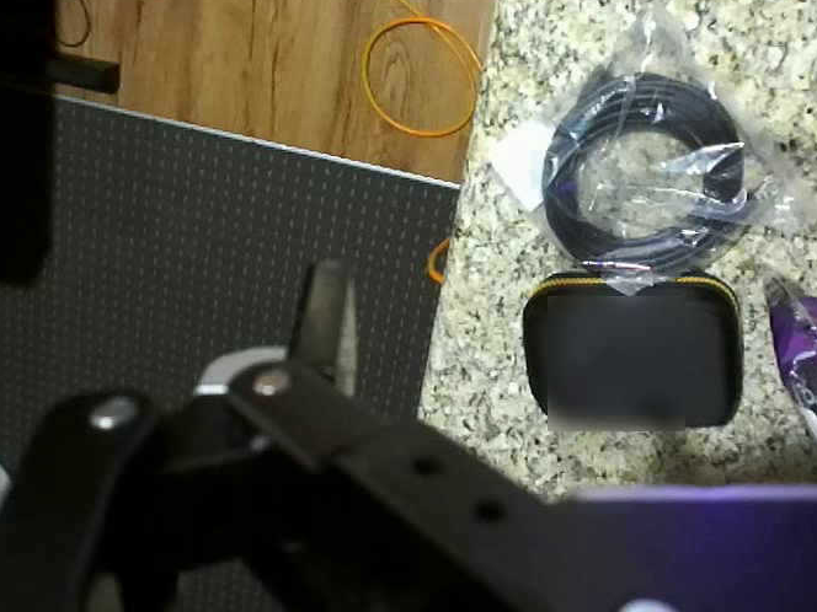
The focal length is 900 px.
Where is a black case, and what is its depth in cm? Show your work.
Pixel: (634, 354)
Endpoints: (524, 350), (742, 350)
Apparent span = 742 - 524 = 218 px
Actual span ≈ 13.8 cm
Distance from the camera = focal length * actual span / apparent span = 900 * 13.8 / 218 = 57.0 cm
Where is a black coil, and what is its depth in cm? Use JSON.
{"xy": [645, 102], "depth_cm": 55.4}
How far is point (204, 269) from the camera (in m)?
1.686
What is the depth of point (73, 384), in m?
1.830
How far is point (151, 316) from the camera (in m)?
1.743
